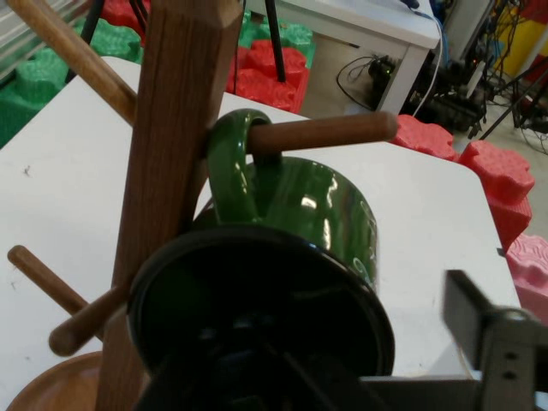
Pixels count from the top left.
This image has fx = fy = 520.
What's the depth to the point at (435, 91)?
Approximately 2.056 meters.
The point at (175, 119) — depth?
Approximately 0.163 meters.
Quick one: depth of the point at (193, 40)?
Approximately 0.148 meters.
